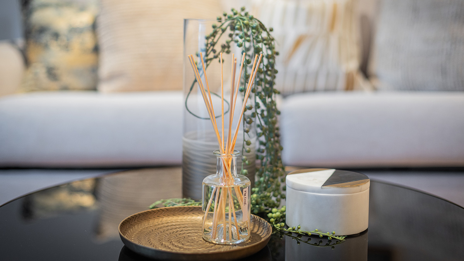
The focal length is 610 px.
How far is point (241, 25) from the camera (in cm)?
91.7
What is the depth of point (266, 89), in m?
0.952
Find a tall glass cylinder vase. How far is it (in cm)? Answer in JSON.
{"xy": [199, 113], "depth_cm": 97.3}
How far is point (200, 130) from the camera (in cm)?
97.2
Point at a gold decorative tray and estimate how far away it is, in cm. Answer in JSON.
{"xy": [184, 235], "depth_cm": 80.8}
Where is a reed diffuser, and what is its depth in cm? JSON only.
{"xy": [226, 178], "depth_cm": 77.0}
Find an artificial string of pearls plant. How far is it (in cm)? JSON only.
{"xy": [255, 111], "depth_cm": 92.4}
